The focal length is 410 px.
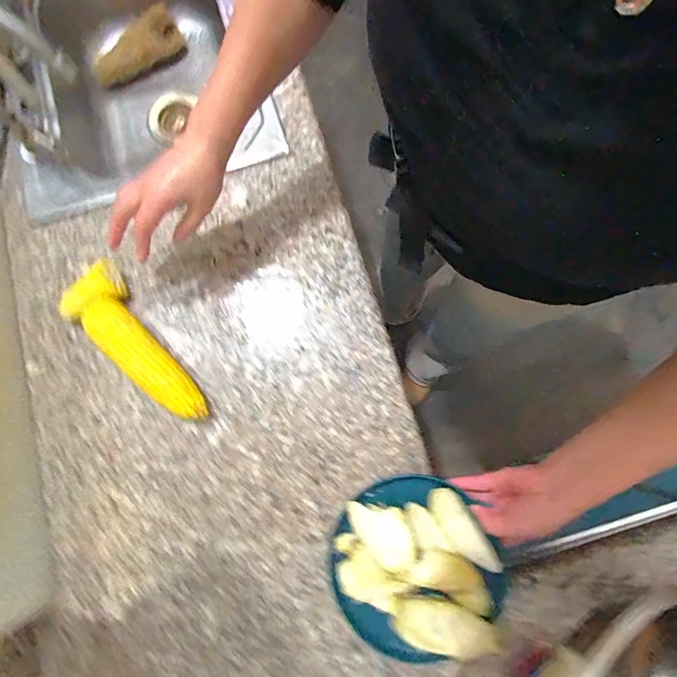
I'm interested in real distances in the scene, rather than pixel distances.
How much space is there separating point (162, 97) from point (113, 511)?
2.421 feet

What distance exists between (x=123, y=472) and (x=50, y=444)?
0.354ft

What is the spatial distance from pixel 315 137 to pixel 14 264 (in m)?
0.471

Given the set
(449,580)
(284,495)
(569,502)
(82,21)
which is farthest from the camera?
(82,21)

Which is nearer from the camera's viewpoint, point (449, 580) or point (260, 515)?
point (449, 580)

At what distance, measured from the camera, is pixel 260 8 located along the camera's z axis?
15.39 inches

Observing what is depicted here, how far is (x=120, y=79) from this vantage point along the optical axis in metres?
0.772

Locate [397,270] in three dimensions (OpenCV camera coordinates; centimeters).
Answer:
(16.3, -18.7, 111.7)

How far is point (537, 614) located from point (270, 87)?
2.235 feet

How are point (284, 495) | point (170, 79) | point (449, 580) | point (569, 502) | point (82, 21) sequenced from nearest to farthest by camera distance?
point (569, 502)
point (449, 580)
point (284, 495)
point (82, 21)
point (170, 79)

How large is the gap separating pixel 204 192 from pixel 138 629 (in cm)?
52.2

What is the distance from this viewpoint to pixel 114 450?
536 mm

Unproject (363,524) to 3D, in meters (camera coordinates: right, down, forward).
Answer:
(0.029, 0.219, 0.473)

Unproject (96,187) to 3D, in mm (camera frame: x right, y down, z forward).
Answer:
(-358, -223, 604)

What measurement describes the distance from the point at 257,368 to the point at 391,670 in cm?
40.0

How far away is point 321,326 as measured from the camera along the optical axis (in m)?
0.564

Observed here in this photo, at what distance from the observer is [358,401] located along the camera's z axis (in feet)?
1.803

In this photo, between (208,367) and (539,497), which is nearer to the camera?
(539,497)

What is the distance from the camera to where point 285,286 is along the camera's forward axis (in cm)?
59.4

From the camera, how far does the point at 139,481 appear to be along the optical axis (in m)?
0.526

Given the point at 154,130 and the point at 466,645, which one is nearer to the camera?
the point at 466,645

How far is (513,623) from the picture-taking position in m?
0.488

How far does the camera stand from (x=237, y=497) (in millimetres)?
521
